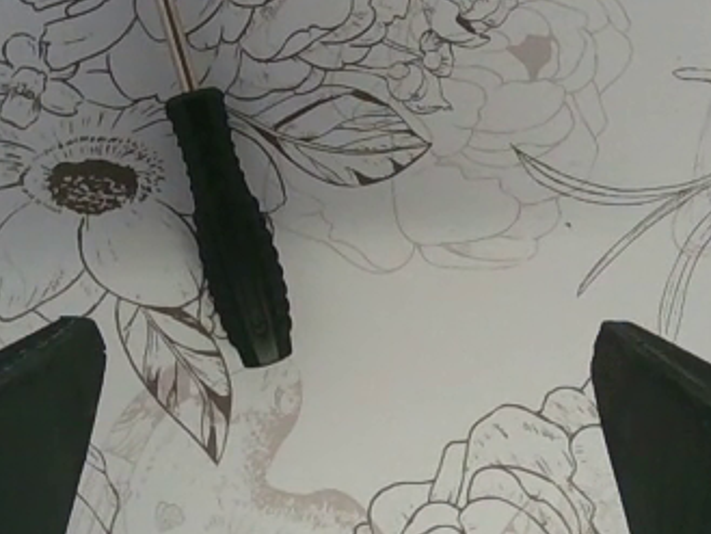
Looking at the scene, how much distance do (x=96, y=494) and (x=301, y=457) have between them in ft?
0.186

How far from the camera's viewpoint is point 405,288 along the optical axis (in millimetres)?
242

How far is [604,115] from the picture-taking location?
24.8 cm

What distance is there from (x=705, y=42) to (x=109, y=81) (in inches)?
6.88

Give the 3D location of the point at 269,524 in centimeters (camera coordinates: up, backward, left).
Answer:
(-7.3, -24.2, 2.4)

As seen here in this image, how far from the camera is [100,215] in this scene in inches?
8.85

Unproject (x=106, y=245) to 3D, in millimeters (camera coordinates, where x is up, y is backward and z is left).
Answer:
(6, -226, 66)

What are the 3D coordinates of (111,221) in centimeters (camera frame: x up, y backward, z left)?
(1.2, -22.6, 6.5)

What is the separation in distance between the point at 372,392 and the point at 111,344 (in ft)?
0.242

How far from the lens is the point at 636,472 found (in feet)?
0.427

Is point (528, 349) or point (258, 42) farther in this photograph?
point (528, 349)

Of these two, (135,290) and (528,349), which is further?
(528,349)

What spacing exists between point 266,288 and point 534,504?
0.352ft

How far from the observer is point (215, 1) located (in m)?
0.225

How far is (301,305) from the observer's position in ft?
0.779

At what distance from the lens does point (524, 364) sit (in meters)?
0.251

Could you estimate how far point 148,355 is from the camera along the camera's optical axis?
0.231 m

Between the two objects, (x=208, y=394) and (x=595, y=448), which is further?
(x=595, y=448)

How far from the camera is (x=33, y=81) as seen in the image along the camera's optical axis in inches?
8.60

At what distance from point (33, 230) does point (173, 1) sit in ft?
0.231
